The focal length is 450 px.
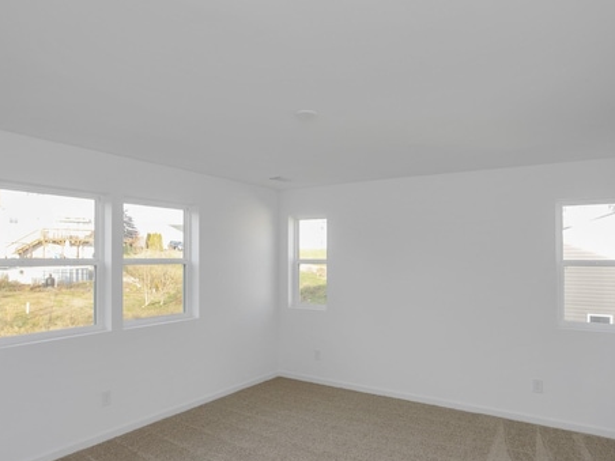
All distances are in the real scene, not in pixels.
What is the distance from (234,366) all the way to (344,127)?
3.32m

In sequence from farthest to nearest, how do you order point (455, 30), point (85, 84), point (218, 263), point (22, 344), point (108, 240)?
point (218, 263), point (108, 240), point (22, 344), point (85, 84), point (455, 30)

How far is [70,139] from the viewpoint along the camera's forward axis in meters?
3.51

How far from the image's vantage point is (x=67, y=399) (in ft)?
11.8

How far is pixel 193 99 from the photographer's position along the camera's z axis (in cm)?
262

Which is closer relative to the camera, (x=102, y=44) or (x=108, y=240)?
(x=102, y=44)

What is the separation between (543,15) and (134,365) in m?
4.01

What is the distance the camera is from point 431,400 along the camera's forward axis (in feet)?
15.7

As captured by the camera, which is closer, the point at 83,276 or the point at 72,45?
the point at 72,45

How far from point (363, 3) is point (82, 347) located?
11.2 ft

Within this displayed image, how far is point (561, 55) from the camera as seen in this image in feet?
6.57

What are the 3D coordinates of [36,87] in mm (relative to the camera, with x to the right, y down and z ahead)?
(-1435, -752, 2451)

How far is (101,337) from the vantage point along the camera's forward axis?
387cm

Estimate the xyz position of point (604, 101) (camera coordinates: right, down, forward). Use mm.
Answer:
(1685, -729, 2585)

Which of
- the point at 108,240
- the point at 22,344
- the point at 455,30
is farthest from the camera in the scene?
the point at 108,240

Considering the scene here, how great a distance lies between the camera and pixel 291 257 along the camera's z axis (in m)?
5.98

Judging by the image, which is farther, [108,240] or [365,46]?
[108,240]

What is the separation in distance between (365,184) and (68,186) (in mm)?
3094

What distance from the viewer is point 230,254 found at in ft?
17.3

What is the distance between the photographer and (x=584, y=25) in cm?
174

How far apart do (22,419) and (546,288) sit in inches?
177

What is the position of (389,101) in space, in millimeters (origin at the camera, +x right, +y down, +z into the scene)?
(469, -732, 2609)

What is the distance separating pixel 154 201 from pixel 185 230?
55 centimetres
